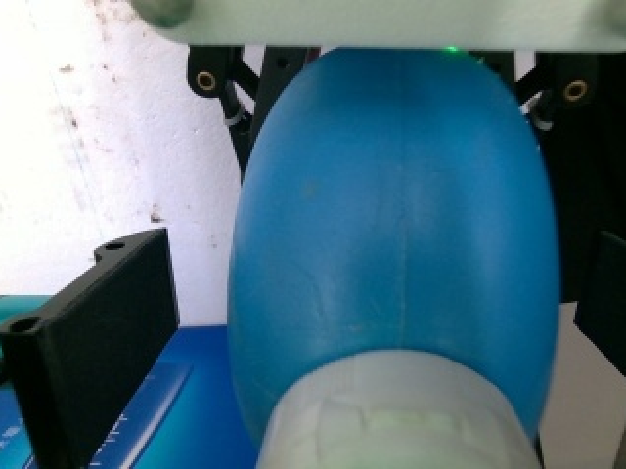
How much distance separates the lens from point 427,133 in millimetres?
72

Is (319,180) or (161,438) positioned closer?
(319,180)

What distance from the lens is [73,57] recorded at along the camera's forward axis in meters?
0.260

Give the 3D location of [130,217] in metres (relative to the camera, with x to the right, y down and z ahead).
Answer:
(-0.123, -0.011, 0.293)

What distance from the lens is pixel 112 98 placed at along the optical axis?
267mm

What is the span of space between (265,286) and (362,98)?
38 millimetres

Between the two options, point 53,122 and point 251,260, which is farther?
point 53,122

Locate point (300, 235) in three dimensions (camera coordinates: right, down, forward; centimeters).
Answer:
(-0.2, 0.0, 7.3)

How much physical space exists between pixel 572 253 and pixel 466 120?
338 mm

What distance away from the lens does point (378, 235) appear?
0.229ft

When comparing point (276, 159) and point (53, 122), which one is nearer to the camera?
point (276, 159)

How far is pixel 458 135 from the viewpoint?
0.236ft

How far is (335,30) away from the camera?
6.5cm

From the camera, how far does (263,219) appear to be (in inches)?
3.00

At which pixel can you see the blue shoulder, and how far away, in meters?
(394, 225), 0.070 meters

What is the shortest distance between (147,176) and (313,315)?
243 millimetres

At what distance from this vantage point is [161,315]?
0.317 ft

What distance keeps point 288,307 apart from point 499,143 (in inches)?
1.84
